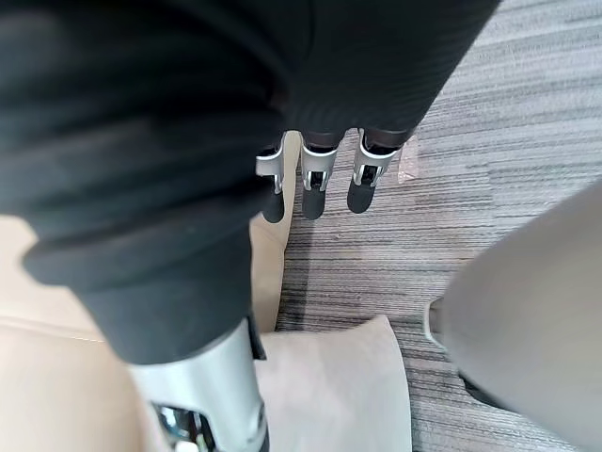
Q: How big is the depth gap between point (499, 340) and point (147, 213)?
A: 51 millimetres.
Q: Of point (278, 112) and point (484, 302), which has the smaller depth?
A: Point (278, 112).
Q: Along the viewing direction, how far away is point (349, 92)?
A: 73 millimetres.
Q: Could you tell me how far apart point (484, 302) and point (147, 213) really are?
A: 116 millimetres.
Q: depth from camera for point (116, 137)
A: 42 millimetres.
Q: how far away is point (14, 152) from the camera in this shot
A: 41 millimetres.
